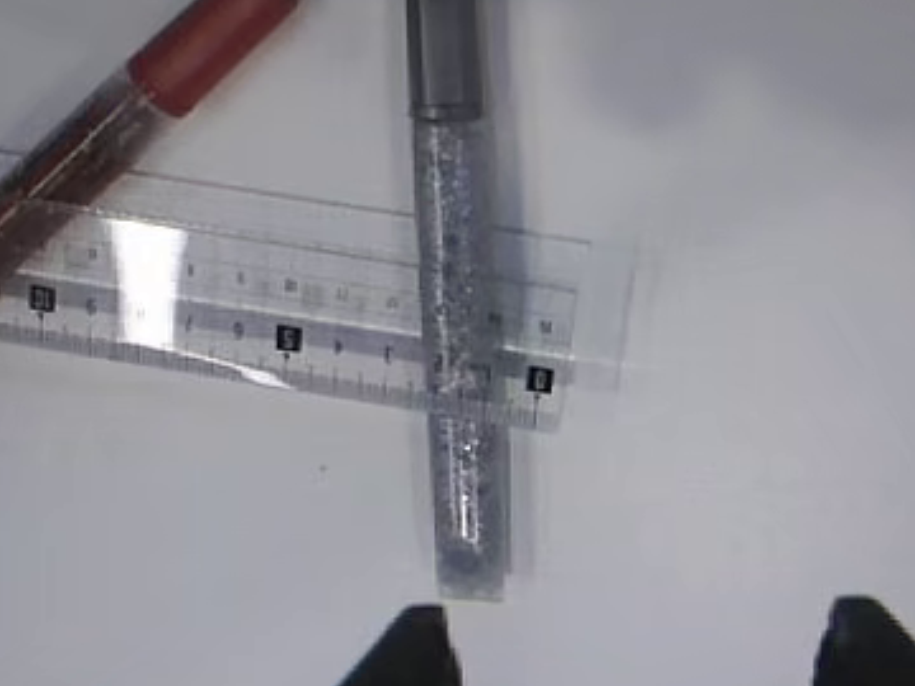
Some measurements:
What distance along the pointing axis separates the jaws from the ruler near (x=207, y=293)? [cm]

13

